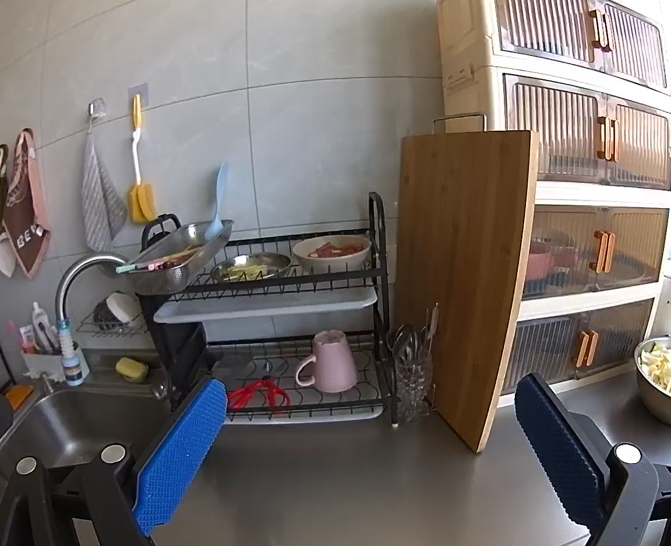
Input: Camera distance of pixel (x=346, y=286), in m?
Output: 0.566 meters
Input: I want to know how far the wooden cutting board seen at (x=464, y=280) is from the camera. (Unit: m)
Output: 0.516 meters
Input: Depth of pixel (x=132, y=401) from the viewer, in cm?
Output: 73.9 centimeters
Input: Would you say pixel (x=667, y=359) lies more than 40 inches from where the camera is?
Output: no
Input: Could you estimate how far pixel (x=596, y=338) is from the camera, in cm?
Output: 54.6 centimeters
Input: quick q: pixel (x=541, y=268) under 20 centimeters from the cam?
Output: no
